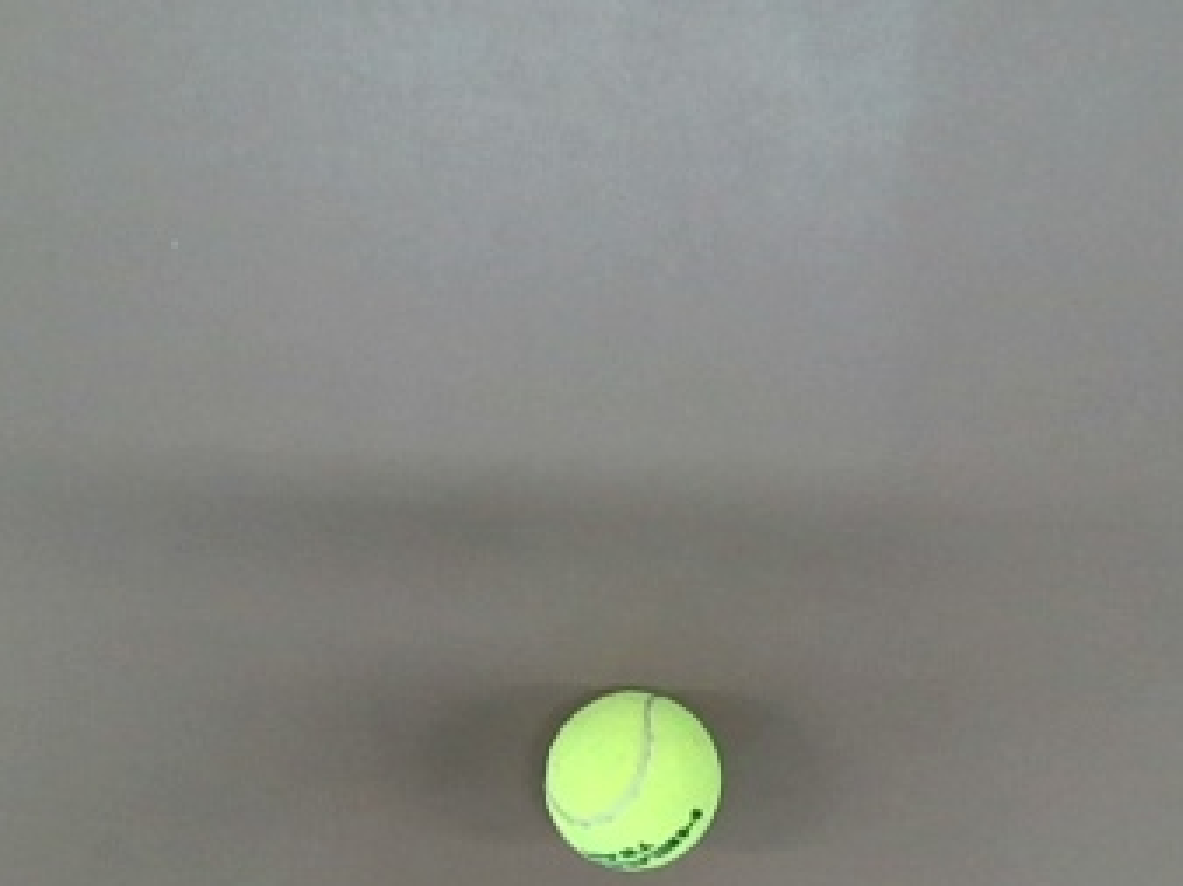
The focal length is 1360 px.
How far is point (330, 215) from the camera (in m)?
0.516
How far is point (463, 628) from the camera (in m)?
0.548
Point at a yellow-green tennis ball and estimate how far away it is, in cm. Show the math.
Location: (628, 758)
Endpoints: (633, 691), (633, 870)
Size in the image = 870 - 691 = 179 px
Actual size ≈ 6.9 cm
Depth = focal length * actual size / size in the image = 1360 * 6.9 / 179 = 52.4 cm
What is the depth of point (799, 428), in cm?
53.5
